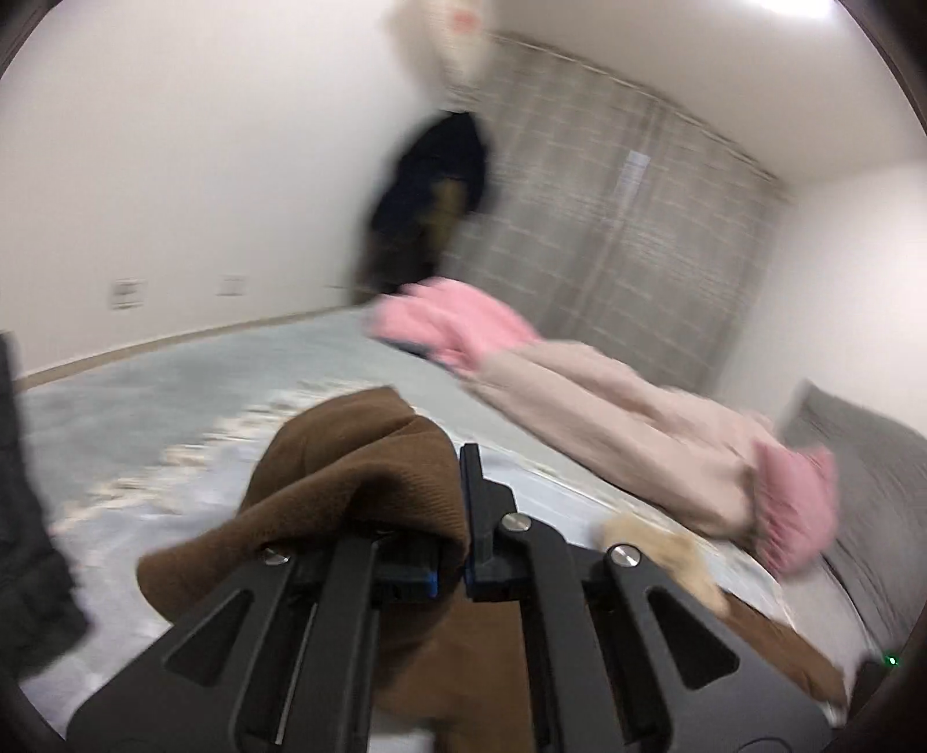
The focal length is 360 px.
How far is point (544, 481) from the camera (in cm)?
53.7
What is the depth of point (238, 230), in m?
1.12
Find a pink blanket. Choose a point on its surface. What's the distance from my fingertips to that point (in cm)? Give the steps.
Where the fingertips would meet: at (449, 461), depth ≈ 13.1 cm
Pink blanket: at (462, 325), depth ≈ 93.7 cm
Ahead = object depth − fingertip depth = 93.7 − 13.1 = 80.6 cm
Right of the fingertips ≈ 3.2 cm
Down from the fingertips ≈ -15.0 cm
Distance = √(ahead² + right² + down²) = √(80.6² + 3.2² + (-15.0)²) = 82.0 cm
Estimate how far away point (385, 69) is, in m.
1.19
